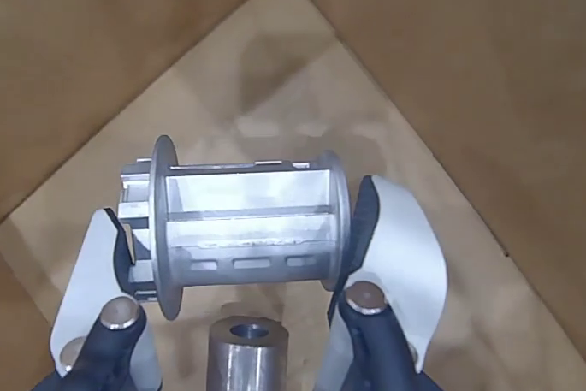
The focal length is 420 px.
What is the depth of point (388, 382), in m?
0.069
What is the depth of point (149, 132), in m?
0.213
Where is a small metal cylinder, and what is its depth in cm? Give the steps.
Position in the image: (245, 360)
Edges: (206, 383), (284, 387)
Size in pixels = sqrt((284 - 206)**2 + (387 - 383)**2) = 78 px
Actual size ~ 3.4 cm
Depth = focal length * actual size / size in pixels = 420 * 3.4 / 78 = 18.3 cm
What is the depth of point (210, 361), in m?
0.184
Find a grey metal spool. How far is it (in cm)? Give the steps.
Position in the image: (250, 222)
Edges: (131, 234), (348, 193)
Size in pixels = sqrt((348 - 131)**2 + (234 - 193)**2) = 221 px
Actual size ~ 5.8 cm
Depth = focal length * actual size / size in pixels = 420 * 5.8 / 221 = 11.0 cm
